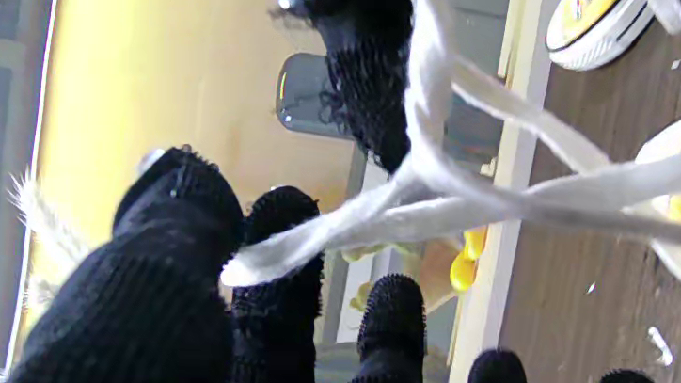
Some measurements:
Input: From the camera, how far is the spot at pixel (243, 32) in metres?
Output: 0.541 m
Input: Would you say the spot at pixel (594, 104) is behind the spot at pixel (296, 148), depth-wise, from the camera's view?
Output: No
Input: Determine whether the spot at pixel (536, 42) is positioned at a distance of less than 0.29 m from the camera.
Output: No
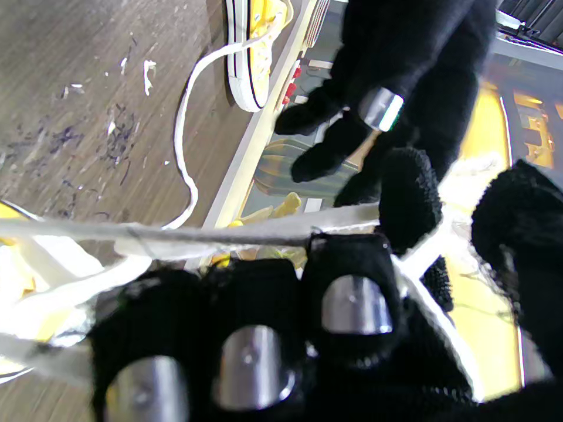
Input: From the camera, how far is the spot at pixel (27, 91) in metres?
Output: 0.173 m
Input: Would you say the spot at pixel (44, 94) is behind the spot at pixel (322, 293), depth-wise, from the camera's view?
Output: Yes
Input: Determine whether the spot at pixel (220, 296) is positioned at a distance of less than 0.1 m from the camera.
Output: Yes
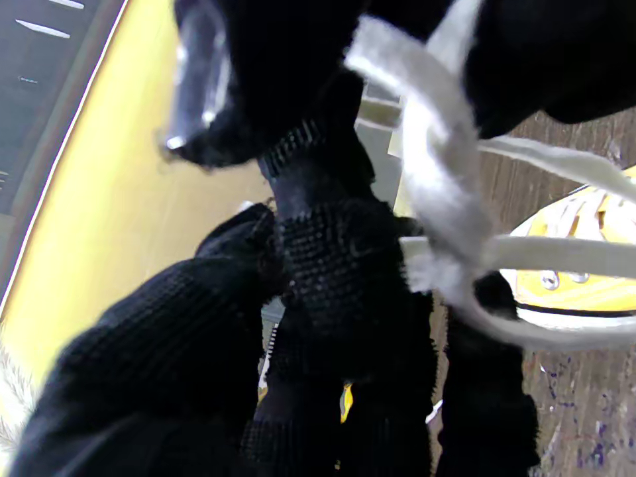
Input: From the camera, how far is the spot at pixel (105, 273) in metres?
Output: 0.418 m
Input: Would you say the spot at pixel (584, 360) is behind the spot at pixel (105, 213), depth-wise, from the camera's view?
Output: No
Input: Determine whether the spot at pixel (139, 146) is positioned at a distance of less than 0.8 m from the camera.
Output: Yes
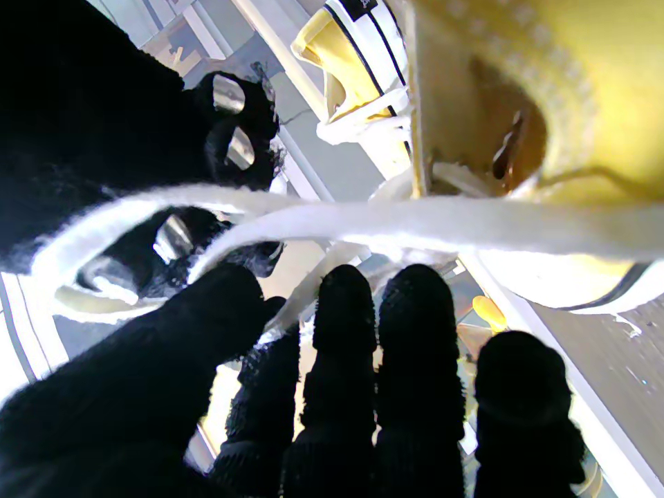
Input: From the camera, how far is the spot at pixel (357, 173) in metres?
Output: 0.592 m
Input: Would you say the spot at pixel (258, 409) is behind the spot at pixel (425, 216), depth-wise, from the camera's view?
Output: Yes
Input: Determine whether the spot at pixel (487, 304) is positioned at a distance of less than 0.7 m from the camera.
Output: Yes
